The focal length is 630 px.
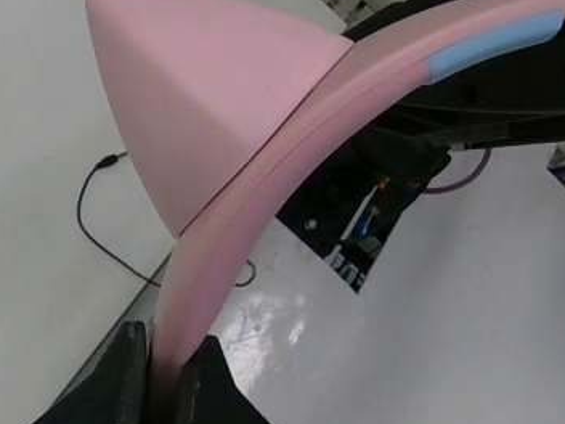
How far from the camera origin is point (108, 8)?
0.119 meters

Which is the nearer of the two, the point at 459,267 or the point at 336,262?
the point at 336,262

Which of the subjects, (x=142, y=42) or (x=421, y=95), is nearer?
(x=142, y=42)

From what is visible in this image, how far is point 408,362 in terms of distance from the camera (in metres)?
0.647

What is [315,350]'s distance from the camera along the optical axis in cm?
59.5

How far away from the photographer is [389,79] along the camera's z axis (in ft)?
0.366

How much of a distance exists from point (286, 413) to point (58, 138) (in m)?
0.318

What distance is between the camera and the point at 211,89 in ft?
0.373

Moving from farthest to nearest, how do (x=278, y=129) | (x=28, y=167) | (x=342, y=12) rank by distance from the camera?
(x=342, y=12) → (x=28, y=167) → (x=278, y=129)

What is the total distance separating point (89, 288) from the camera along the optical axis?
510mm

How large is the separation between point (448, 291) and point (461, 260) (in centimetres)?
4.6

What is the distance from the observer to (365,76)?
11.2 cm

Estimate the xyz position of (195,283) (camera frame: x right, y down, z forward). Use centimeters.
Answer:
(-1.6, 1.3, 11.6)

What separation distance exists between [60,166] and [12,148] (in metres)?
0.043

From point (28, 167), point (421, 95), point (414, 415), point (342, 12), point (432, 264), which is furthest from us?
point (342, 12)

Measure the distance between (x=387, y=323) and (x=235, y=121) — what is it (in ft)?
1.853

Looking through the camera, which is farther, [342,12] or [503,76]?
[342,12]

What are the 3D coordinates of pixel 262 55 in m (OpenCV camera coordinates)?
(-0.004, -0.028, 0.116)

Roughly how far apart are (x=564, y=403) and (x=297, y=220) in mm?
381

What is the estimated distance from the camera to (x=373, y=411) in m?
0.604

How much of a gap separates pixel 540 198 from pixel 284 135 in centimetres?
80.6

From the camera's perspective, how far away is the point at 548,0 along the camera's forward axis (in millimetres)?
114

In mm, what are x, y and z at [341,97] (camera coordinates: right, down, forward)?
(10, -19, 112)
